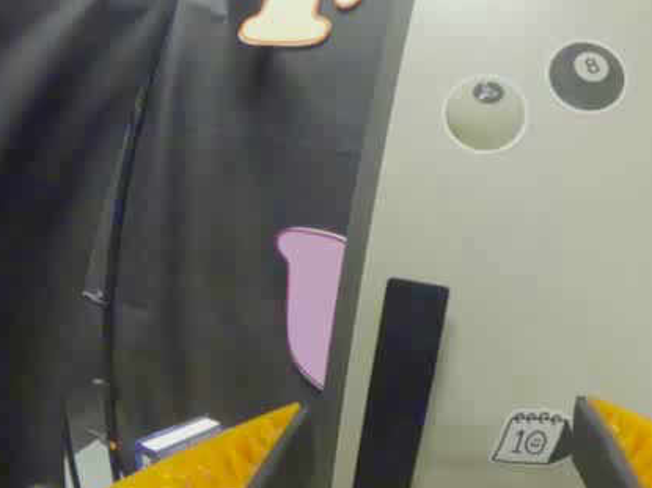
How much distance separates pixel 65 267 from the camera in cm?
79.6

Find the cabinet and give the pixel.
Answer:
[643,283]

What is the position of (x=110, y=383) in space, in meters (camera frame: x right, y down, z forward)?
(-0.431, 0.310, 0.914)

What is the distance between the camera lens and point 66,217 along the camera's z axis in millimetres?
776

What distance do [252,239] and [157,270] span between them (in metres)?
0.19

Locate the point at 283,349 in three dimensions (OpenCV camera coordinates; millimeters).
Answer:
(-74, 196, 829)

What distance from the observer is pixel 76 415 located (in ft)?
3.04

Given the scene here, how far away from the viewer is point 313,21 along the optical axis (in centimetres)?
77.9

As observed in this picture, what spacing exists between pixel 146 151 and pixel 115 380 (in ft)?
1.61

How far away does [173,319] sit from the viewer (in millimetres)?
872

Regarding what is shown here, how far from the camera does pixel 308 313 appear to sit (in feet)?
2.62

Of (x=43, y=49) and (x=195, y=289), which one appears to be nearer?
(x=43, y=49)

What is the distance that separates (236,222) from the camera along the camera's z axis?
0.84m

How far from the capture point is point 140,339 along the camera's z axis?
889mm

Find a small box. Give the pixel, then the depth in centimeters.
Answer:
(175, 438), 60.5 centimeters

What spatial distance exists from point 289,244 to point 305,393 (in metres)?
0.28

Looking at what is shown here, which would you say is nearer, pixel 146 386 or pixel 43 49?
pixel 43 49

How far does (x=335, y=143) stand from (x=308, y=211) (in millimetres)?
126

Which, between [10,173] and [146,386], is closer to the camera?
[10,173]
